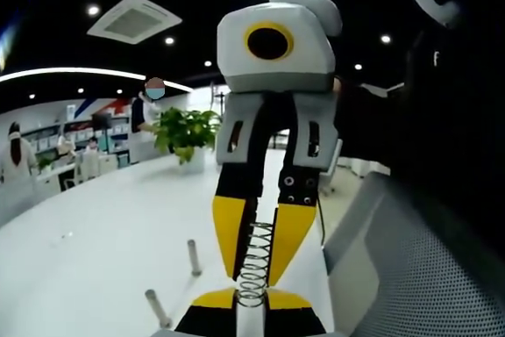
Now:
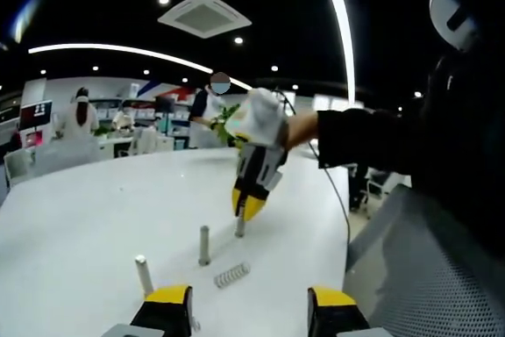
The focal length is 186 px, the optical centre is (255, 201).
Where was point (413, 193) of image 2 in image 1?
[395, 183]
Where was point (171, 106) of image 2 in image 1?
[108, 121]
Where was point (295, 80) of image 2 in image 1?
hidden
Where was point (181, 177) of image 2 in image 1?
[123, 203]
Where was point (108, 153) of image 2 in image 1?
[54, 186]
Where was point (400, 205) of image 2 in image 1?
[380, 194]
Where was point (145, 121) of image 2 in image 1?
[84, 142]
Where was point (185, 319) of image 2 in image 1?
on the gripper
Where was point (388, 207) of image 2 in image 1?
[367, 196]
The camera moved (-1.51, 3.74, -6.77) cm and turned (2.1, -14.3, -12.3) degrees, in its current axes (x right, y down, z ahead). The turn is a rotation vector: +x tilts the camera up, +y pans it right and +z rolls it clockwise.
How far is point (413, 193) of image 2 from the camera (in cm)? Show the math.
In image 1: (395, 183)
Lens distortion: too large to triangulate
Estimated depth ≈ 22.0 cm
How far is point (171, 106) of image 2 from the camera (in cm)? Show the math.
In image 1: (108, 121)
Lens distortion: too large to triangulate
Estimated depth ≈ 402.8 cm
